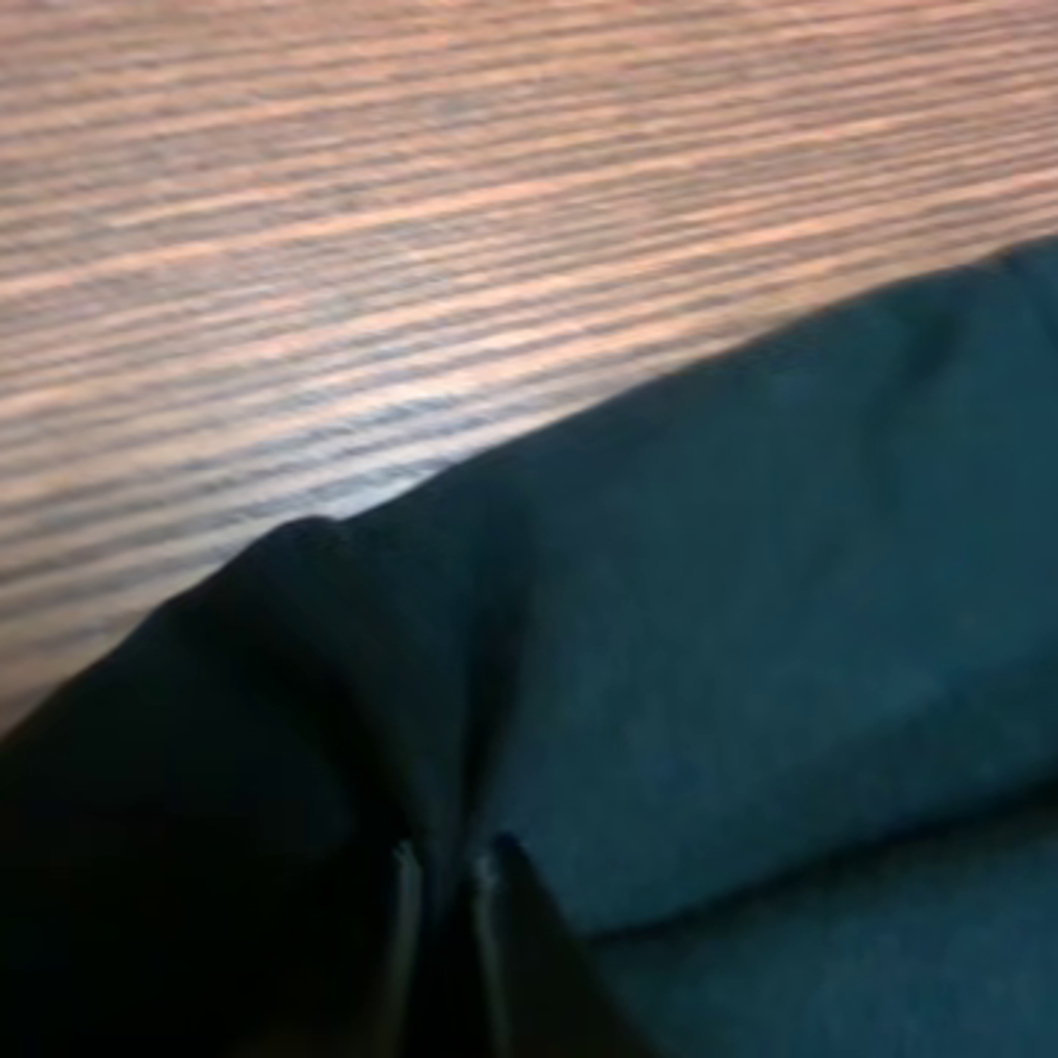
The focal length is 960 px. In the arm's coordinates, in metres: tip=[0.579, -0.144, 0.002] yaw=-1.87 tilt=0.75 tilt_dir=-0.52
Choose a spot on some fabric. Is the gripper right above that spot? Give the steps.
Fabric: pixel (794, 645)
Where the gripper would land: (429, 864)
Error right in the picture ≈ 0.044 m
Error up in the picture ≈ 0.025 m
Picture right, in the arm's axes = (cos(yaw), sin(yaw)) = (cos(-1.87), sin(-1.87)) = (-0.295, -0.956)
Picture up, in the arm's axes = (-sin(yaw), cos(yaw)) = (0.956, -0.295)
Move = error right × picture right + error up × picture up = 0.044 × (-0.295, -0.956) + 0.025 × (0.956, -0.295) = (0.011, -0.049) m
New position = tip + move = (0.579, -0.144) + (0.011, -0.049) = (0.590, -0.193) m
Distance to move = √(0.011² + (-0.049)²) = 0.050 m
Lined up (within 0.02 m)? 0.050 ≥ 0.02, so no
